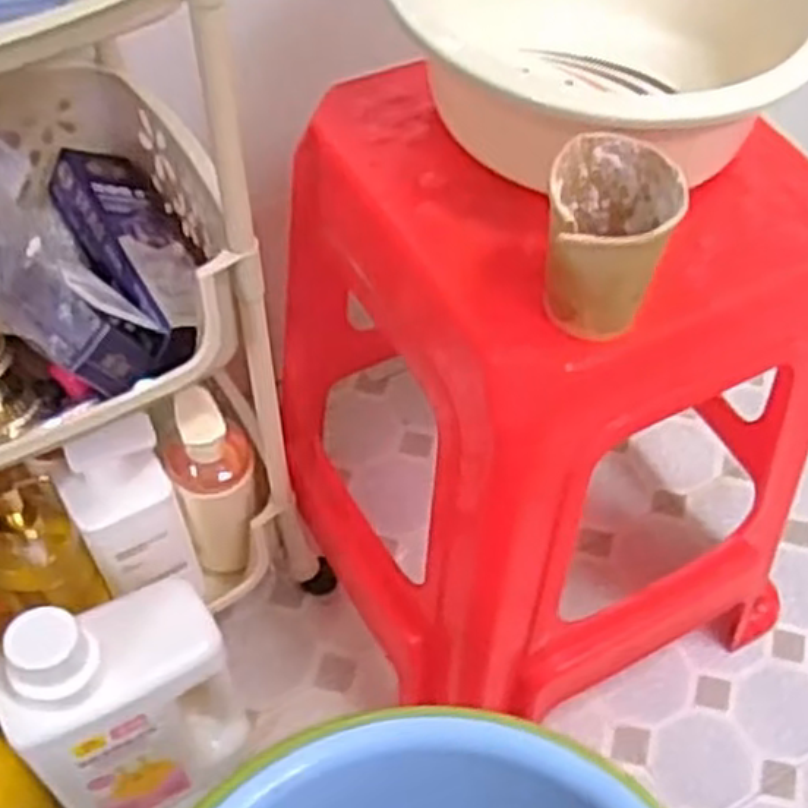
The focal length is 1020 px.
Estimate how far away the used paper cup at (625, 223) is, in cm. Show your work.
Edges: (608, 132), (608, 339)
Actual size ≈ 11.0 cm
Size in the image = 339 - 132 = 207 px
Distance from the camera = focal length · actual size / size in the image = 1020 · 11.0 / 207 = 54.2 cm
